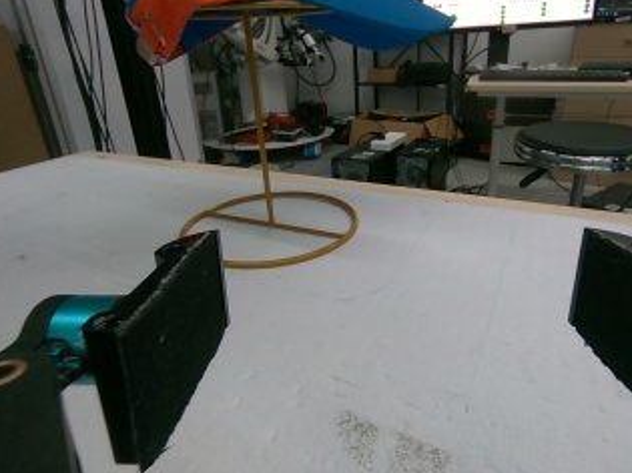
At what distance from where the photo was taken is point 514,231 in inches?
14.18

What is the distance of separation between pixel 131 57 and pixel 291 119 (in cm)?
182.7

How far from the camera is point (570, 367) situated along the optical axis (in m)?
0.213

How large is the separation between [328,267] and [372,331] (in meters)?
0.084

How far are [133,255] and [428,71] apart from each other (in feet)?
9.310

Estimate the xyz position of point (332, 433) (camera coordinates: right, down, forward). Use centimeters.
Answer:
(0.7, 8.7, 19.3)

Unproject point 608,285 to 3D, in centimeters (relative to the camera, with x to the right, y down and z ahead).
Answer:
(5.9, 1.0, 8.3)

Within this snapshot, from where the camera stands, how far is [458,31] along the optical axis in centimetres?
155.5

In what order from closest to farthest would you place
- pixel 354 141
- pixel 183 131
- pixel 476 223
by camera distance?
pixel 476 223 → pixel 183 131 → pixel 354 141

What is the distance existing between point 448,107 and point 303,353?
9.279 ft

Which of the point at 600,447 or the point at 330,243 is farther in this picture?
the point at 330,243

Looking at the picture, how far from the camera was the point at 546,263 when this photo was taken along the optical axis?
1.014 feet

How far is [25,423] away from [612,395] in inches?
9.14

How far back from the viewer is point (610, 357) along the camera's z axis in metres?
0.083

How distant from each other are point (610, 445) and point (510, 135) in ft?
5.712

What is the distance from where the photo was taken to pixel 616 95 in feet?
3.743

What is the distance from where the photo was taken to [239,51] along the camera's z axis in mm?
3072

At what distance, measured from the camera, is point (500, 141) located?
5.459ft

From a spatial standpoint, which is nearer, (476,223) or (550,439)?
(550,439)

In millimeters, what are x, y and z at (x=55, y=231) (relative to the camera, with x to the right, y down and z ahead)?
(-244, -5, 430)

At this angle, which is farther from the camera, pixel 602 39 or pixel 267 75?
pixel 267 75

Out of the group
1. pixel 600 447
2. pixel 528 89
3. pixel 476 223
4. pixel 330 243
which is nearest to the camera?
pixel 600 447

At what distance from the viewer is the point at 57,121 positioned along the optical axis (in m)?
1.980
